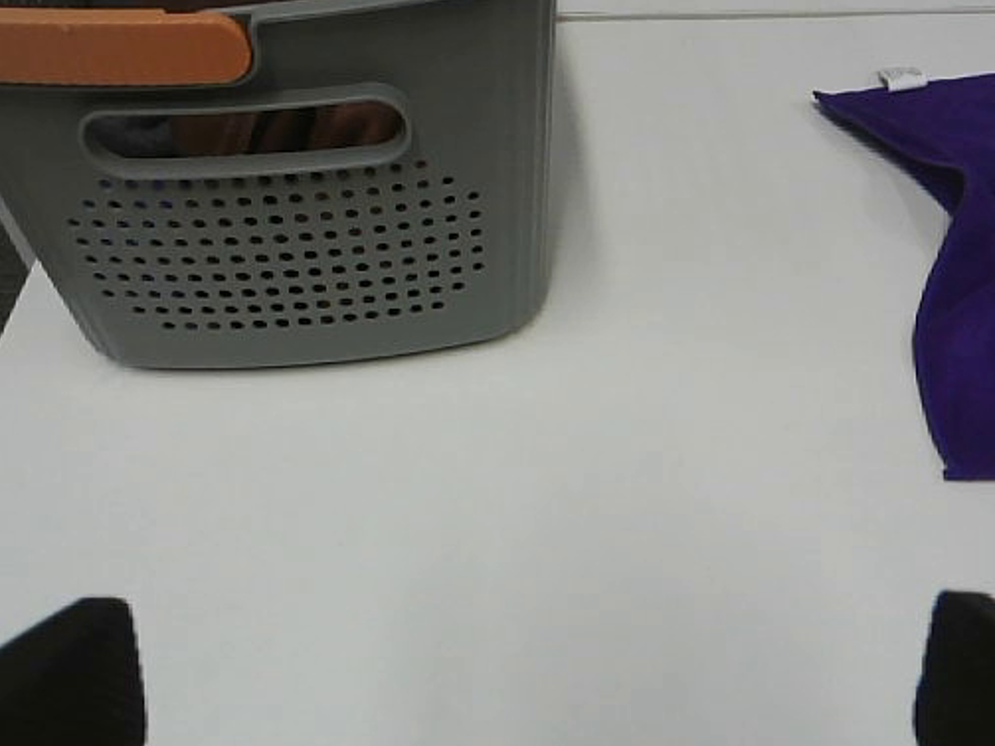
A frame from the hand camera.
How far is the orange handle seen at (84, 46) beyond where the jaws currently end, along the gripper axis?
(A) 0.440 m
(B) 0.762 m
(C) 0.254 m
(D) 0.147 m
(C)
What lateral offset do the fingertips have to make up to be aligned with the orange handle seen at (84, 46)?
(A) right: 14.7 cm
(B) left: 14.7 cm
(B)
